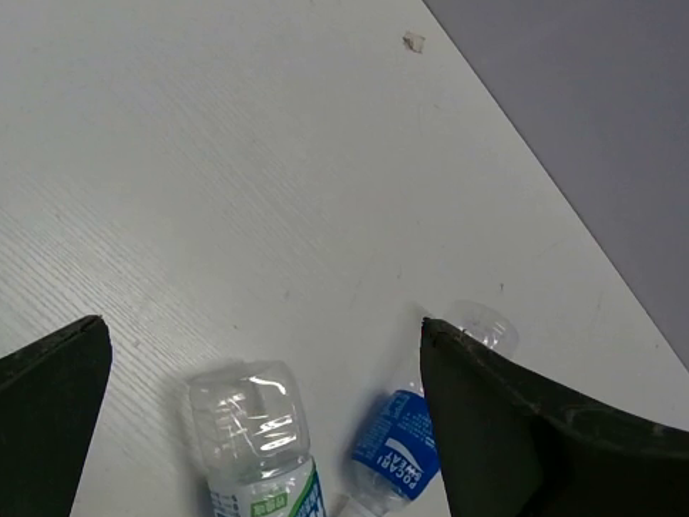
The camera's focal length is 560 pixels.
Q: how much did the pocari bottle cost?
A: can't tell from the photo
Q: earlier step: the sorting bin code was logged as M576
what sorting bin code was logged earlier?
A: the sorting bin code was M576.
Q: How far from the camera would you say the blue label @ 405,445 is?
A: 0.419 m
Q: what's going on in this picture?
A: two clear plastic bottles with labels are lying on a white surface, with dark gripper fingers reaching in from the sides.
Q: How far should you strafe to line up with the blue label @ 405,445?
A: 0.097 m right
